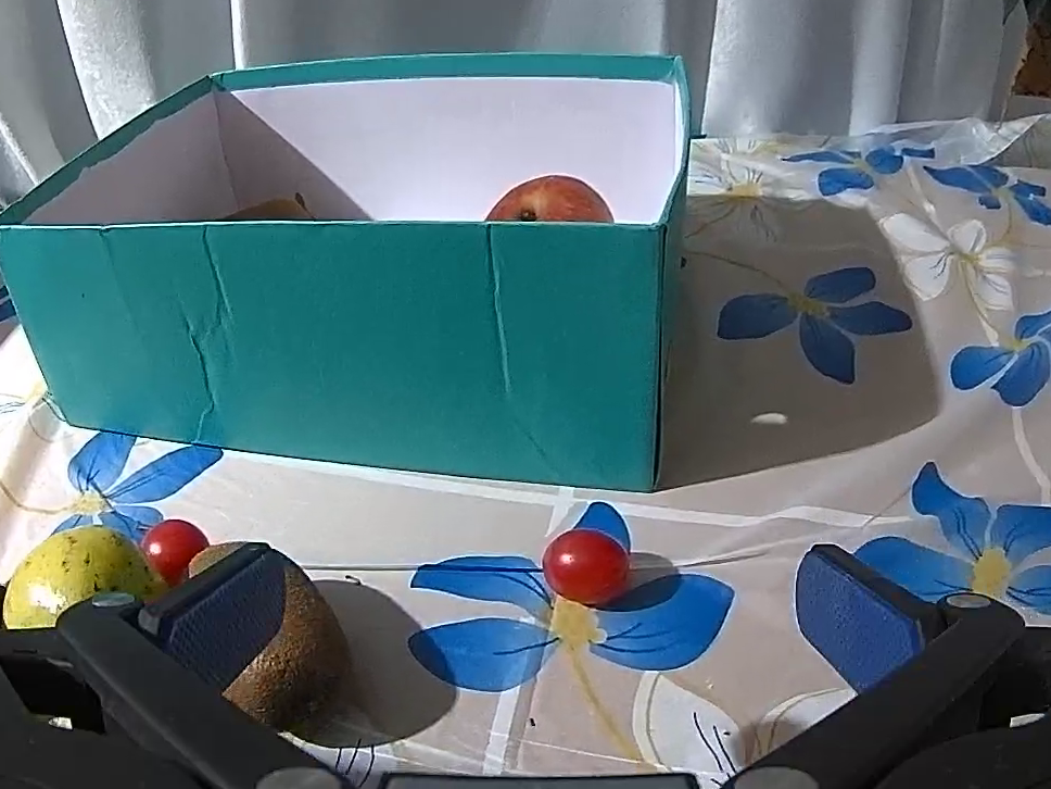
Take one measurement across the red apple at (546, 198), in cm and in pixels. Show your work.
Real size ~ 5.1 cm
Opposite edges: (500, 198), (604, 199)
Apparent size = sqrt((604 - 500)**2 + (199 - 198)**2) = 104 px
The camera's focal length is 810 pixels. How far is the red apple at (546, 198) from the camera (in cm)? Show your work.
Depth = focal length * real size / apparent size = 810 * 5.1 / 104 = 39.7 cm
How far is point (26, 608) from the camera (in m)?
0.20
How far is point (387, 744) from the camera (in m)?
0.22
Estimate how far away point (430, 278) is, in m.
0.26
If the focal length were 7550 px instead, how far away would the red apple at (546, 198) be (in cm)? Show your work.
Depth = focal length * real size / apparent size = 7550 * 5.1 / 104 = 370.2 cm
